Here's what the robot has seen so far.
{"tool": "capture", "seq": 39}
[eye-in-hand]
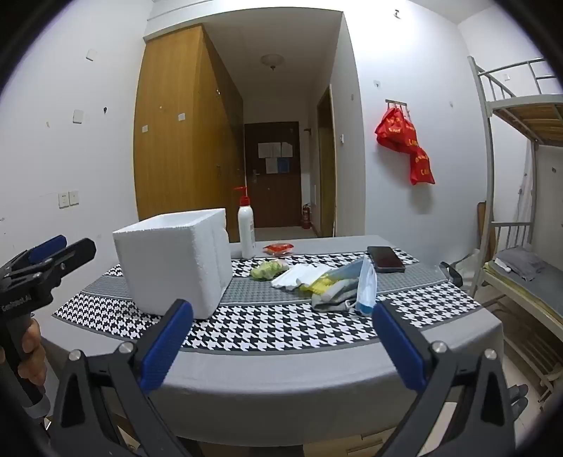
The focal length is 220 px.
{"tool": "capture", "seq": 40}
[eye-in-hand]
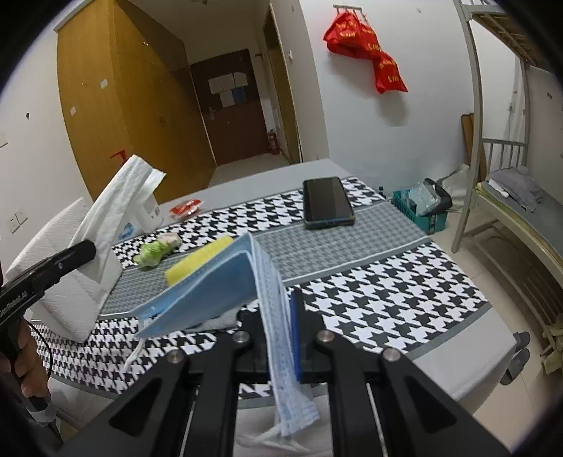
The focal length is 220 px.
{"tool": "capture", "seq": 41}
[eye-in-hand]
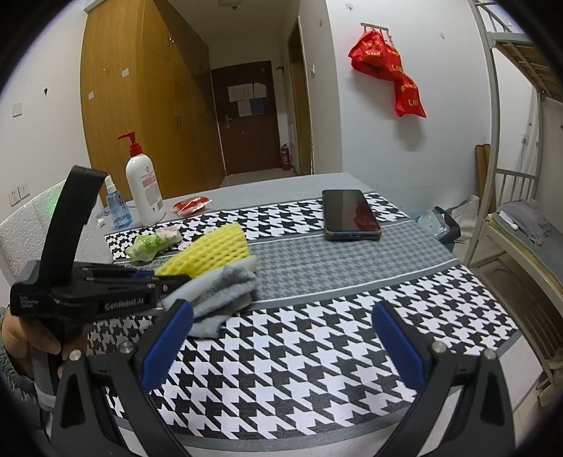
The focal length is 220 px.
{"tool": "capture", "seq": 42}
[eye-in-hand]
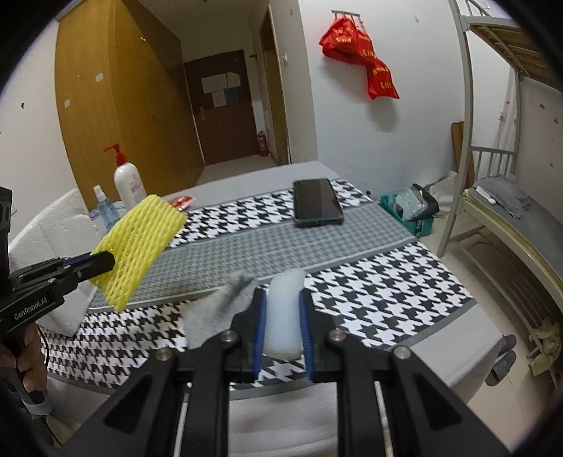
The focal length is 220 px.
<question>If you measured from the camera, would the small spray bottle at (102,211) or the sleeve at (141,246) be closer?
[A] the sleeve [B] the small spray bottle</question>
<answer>A</answer>
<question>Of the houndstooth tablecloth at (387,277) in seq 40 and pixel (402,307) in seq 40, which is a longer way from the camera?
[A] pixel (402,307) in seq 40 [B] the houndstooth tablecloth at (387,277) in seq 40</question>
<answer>B</answer>
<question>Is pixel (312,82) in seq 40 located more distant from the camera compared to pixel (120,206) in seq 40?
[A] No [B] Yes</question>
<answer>B</answer>
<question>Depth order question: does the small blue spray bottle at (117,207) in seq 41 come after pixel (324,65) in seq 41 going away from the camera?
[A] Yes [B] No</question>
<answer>B</answer>
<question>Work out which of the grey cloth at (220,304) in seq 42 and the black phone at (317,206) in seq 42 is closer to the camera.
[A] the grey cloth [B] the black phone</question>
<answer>A</answer>
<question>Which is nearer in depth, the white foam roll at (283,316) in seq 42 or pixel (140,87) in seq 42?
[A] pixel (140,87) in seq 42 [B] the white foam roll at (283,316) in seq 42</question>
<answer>B</answer>
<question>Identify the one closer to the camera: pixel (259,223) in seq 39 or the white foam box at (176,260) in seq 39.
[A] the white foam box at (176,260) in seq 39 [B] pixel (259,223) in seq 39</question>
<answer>A</answer>
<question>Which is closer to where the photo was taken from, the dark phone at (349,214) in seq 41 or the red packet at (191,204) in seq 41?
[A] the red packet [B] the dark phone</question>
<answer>B</answer>
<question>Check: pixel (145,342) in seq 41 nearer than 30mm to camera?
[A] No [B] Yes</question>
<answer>A</answer>
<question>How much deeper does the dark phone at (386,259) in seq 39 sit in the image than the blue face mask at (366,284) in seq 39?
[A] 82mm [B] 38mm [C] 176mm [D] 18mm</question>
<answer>C</answer>
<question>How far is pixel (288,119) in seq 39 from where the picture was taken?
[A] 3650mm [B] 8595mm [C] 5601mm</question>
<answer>A</answer>
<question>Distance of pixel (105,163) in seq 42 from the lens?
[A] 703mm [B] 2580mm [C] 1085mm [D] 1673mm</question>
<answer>C</answer>
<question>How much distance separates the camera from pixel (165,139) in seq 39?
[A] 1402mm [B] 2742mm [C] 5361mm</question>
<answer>A</answer>
